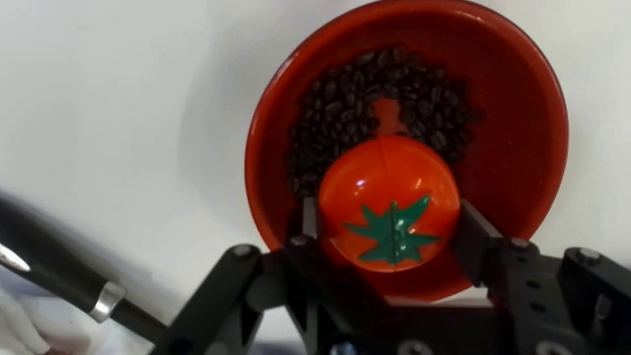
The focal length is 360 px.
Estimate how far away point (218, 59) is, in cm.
20.9
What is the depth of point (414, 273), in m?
0.221
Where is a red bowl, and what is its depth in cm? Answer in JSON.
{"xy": [463, 37], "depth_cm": 17.5}
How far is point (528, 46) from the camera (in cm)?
15.9
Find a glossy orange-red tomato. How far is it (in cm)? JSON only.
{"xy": [388, 198], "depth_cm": 14.4}
